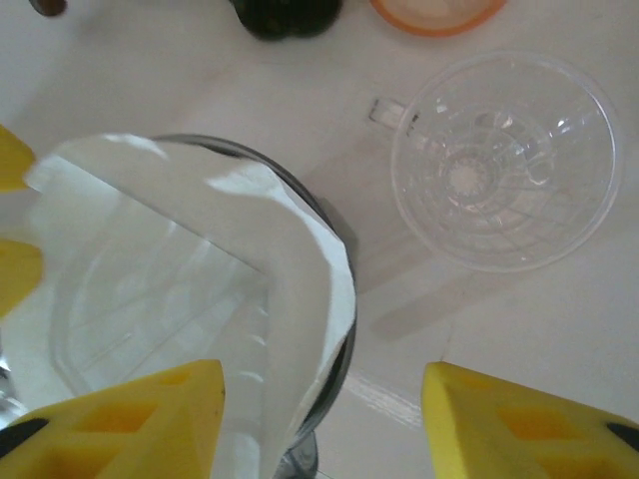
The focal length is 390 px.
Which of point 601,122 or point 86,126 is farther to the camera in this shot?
point 86,126

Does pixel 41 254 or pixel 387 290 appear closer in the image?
pixel 41 254

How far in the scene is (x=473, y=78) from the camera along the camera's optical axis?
0.204 meters

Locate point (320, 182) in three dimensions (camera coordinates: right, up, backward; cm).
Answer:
(0.2, 4.1, -28.0)

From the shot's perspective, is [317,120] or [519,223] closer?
[519,223]

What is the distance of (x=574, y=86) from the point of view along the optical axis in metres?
0.186

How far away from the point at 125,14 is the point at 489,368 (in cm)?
37.2

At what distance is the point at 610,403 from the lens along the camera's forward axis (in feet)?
0.855

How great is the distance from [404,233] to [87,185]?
205 millimetres

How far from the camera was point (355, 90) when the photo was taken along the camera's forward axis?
0.892 feet

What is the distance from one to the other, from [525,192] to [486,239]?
3.8cm

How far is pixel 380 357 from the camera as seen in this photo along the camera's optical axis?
282 mm

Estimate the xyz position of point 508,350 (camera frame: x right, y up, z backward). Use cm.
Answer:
(13.1, -7.7, -26.8)

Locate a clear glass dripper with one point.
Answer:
(504,160)

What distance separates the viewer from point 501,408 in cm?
7.0

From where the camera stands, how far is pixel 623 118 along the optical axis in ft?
0.812

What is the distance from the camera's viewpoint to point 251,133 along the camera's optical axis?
286mm

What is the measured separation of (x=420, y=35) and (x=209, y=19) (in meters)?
0.152
